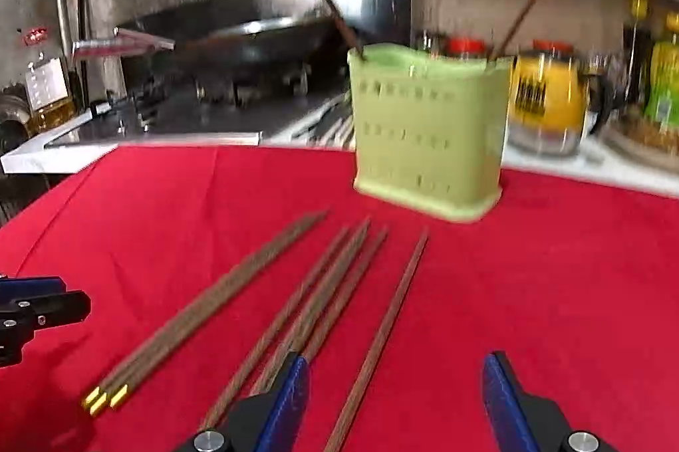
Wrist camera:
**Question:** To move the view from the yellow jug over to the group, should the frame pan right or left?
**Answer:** left

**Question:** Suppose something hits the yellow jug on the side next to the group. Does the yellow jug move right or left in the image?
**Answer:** right

